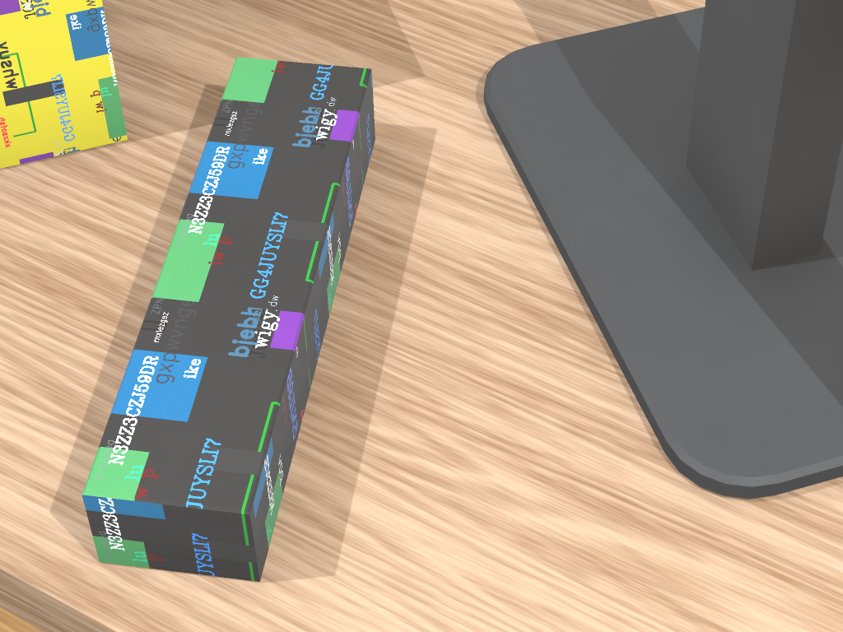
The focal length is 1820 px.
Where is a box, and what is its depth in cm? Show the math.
Position in the image: (235, 326)
Opposite edges: (153, 294), (323, 338)
Apparent span = √((323 − 153)² + (338 − 294)²) = 176 px
Actual span ≈ 5.9 cm
Depth = focal length × actual span / apparent span = 1820 × 5.9 / 176 = 61.0 cm
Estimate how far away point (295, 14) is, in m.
0.723
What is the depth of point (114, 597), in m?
0.538
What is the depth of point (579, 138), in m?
0.655
